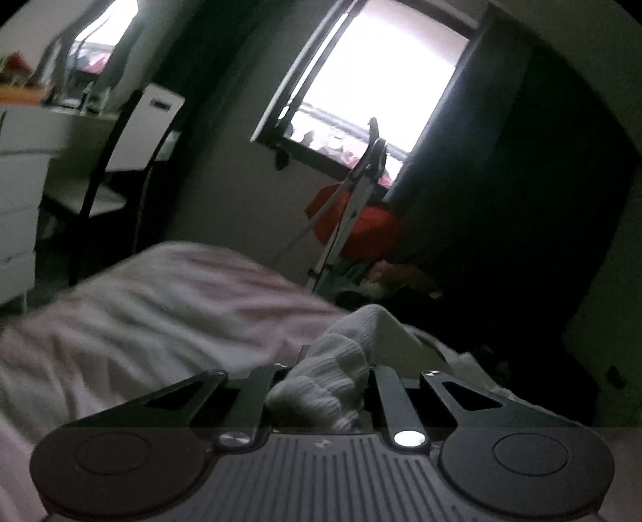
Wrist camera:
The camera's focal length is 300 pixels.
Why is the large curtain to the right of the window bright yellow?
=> The large curtain to the right of the window is not bright yellow; it appears very dark.
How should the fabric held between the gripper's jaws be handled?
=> It should be held gently but securely and lifted slowly so that it does not slip or snag.
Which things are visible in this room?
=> A bed with light-coloured bedding, a piece of whitish fabric, a chair, a white desk with drawers, a mirror, a window, dark curtains, a red object and a metal-framed stand are visible.
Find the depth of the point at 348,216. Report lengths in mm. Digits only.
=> 1030
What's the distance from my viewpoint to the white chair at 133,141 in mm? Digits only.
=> 878
